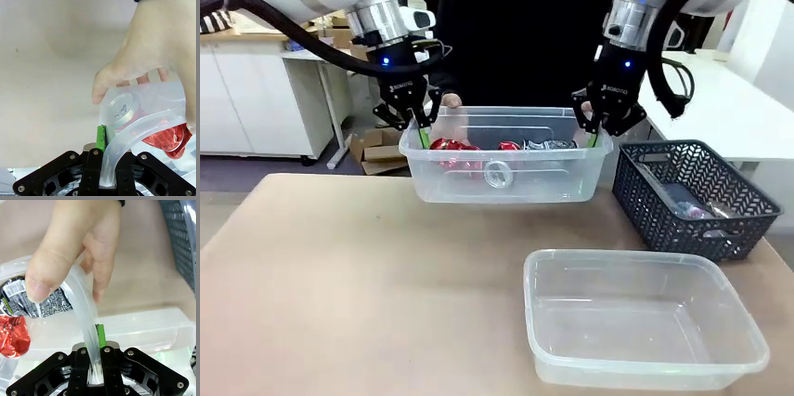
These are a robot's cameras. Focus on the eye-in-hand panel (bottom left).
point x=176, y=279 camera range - 33.9 cm
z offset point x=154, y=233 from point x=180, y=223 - 12.0 cm
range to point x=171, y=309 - 37.5 cm
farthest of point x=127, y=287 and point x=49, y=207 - Point x=127, y=287
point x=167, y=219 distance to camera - 23.9 cm
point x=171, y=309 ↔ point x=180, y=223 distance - 26.0 cm
